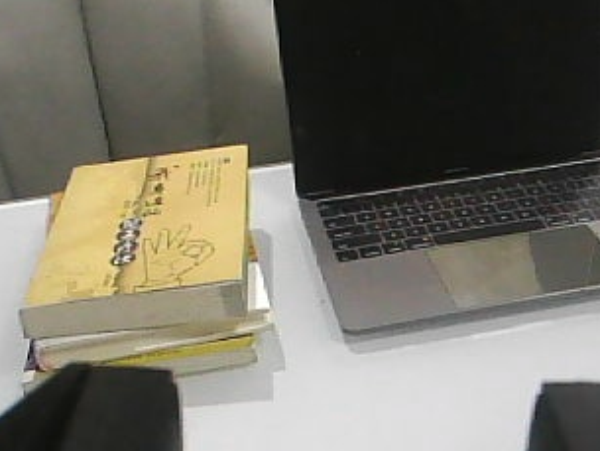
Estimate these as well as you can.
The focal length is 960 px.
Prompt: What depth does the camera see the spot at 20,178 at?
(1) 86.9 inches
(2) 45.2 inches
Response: (2)

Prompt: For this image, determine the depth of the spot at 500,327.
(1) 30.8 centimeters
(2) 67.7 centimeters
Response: (2)

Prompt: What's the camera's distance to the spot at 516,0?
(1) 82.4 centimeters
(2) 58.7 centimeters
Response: (1)

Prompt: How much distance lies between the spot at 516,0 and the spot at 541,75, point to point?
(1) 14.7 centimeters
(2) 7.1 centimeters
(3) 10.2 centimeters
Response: (2)

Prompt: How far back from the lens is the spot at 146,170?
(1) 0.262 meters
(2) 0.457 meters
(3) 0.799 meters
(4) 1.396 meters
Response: (3)

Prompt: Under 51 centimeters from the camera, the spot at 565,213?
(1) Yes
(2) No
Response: (2)

